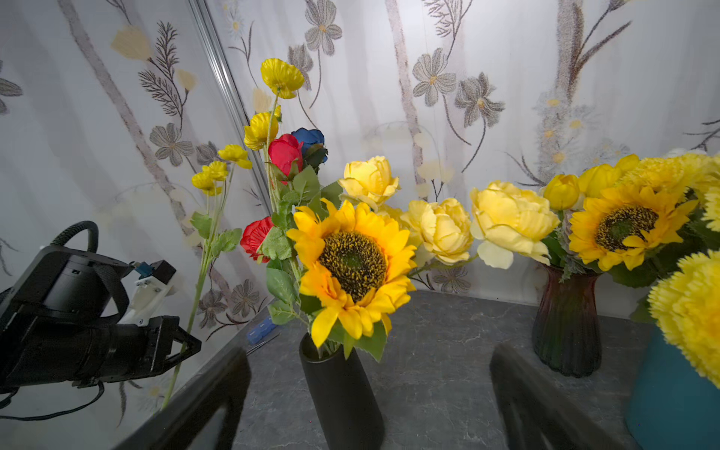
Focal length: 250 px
(1) Given the gripper's current pointing direction, how far ahead of the fingertips is the big green leaf @ (x=281, y=286)? In centimeters, please.
Solution: 24.7
(2) The big green leaf @ (x=281, y=286) is to the right of the end effector, true?
Solution: no
